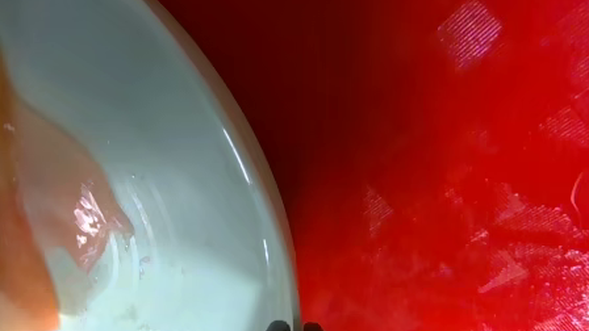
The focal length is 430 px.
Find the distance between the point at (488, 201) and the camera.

8.6 cm.

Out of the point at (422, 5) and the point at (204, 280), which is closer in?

The point at (422, 5).

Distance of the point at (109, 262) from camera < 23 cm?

Yes.

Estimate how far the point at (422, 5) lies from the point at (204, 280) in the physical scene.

8.8 cm.

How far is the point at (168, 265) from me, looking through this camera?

12.2 cm.

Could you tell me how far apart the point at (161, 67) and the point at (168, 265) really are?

5.7 cm.

